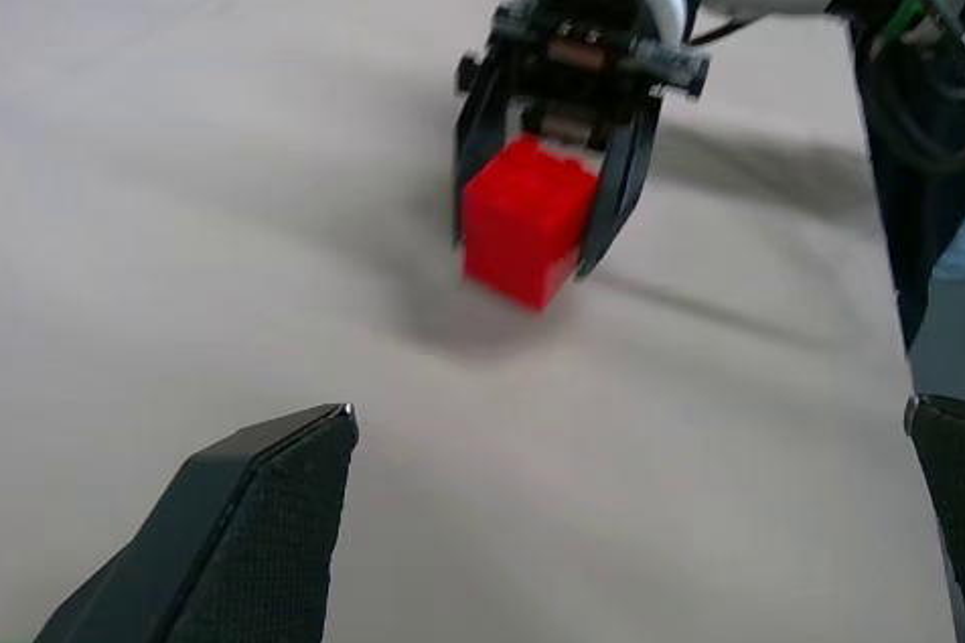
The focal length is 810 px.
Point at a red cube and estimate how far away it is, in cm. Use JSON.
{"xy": [530, 199], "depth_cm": 26.2}
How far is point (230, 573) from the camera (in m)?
0.066
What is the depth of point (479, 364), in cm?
26.4
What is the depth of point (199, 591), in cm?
6.2
